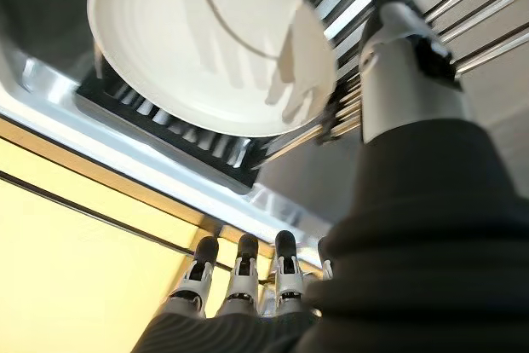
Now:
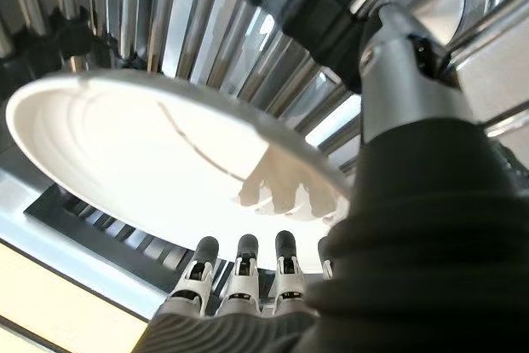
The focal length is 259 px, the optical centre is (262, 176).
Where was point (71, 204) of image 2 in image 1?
[106, 89]
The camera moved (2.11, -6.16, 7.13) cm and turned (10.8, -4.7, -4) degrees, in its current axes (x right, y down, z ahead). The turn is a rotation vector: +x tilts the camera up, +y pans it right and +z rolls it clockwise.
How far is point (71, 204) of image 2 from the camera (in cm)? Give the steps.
Match in image 1: (106, 89)
Lens distortion: small
Corrected for the turn = (106, 89) rotated by (-10.8, 4.7, 4) degrees = (144, 134)
Shift in x = 144 - 71 = 73 px
Pixels from centre = 144 - 262 = -118 px
Depth = (focal length * move right - pixels from centre * move ahead) / shift = (259 * 2.11 - (-118) * 7.13) / 73 = (546.49 - (-841.34)) / 73 = 1387.83 / 73 = 19.0 cm
